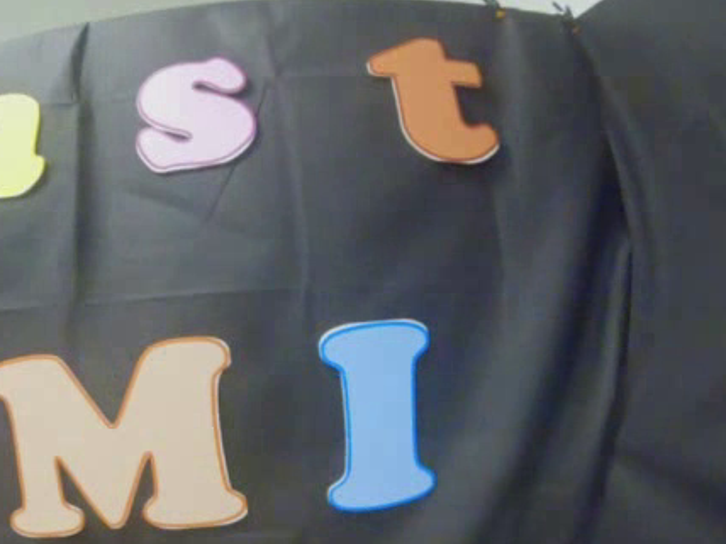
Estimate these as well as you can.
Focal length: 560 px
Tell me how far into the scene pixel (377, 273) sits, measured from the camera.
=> About 80.8 cm from the camera.
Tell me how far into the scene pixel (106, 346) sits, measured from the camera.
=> About 69.3 cm from the camera.
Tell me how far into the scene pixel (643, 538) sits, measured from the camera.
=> About 67.8 cm from the camera.
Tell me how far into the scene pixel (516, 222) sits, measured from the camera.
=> About 87.8 cm from the camera.
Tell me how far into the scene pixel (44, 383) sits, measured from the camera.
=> About 65.4 cm from the camera.
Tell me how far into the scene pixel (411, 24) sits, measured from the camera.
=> About 95.0 cm from the camera.
